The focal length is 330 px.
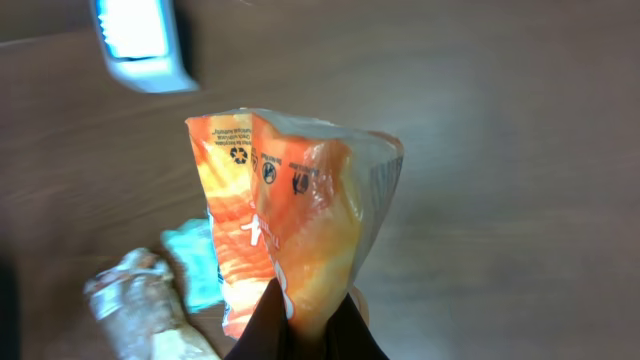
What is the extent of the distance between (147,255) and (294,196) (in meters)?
0.468

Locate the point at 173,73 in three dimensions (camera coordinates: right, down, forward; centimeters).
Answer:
(-18.8, -13.7, 42.3)

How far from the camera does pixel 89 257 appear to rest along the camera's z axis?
1.688 ft

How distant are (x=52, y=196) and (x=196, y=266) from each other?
1.022ft

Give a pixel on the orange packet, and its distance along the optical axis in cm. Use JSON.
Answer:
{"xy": [295, 200], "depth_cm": 7.4}

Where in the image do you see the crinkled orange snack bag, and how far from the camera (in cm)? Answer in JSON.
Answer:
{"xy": [290, 230], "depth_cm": 7.5}

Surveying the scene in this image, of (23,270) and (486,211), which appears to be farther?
(23,270)

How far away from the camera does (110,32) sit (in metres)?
0.417

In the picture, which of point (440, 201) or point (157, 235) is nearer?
point (440, 201)

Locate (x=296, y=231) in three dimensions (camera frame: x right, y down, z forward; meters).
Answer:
(-0.005, 0.012, 0.074)

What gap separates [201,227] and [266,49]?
0.846 ft

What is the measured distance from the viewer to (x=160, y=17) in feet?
1.307

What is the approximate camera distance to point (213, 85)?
46.4cm

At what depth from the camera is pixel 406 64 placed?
0.395 metres

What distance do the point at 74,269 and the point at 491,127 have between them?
647 mm

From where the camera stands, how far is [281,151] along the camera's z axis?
0.248 feet

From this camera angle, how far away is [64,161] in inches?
20.99

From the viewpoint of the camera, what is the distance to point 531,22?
0.360 m
